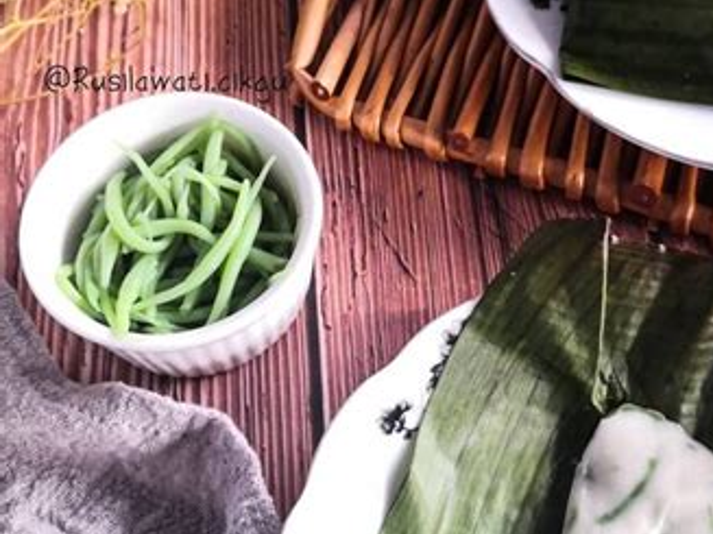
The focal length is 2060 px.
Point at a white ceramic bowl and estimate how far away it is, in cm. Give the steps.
Pixel: (99, 166)
Edge pixels: (38, 175), (306, 288)
Apparent size = sqrt((306 - 38)^2 + (288 - 175)^2) = 291 px
Actual size ≈ 8.7 cm
Distance from the camera = focal length * actual size / apparent size = 2060 * 8.7 / 291 = 61.6 cm
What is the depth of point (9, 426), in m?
0.619
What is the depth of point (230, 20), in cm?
71.4
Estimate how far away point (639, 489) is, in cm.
58.3
